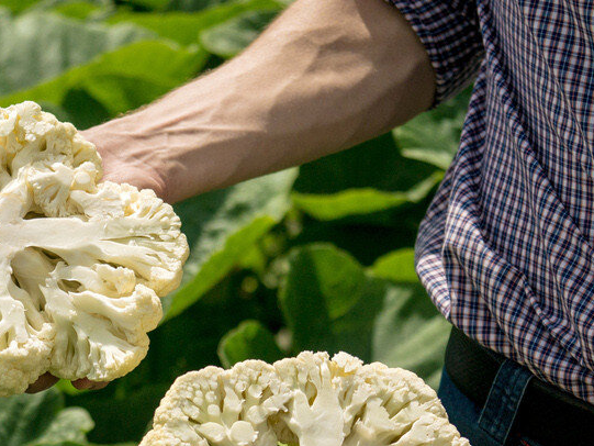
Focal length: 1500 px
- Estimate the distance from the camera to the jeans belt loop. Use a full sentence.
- The z-distance from the camera to the jeans belt loop is 83.7 cm.
